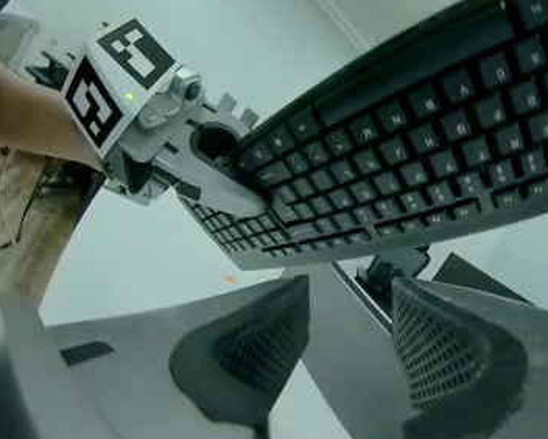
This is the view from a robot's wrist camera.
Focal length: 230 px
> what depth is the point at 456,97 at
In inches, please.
3.0
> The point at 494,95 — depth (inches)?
2.5
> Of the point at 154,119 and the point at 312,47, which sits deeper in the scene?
point at 312,47
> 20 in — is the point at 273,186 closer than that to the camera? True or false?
True.
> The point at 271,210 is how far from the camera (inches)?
8.2
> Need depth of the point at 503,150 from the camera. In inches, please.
2.9
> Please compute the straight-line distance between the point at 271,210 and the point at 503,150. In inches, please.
6.9
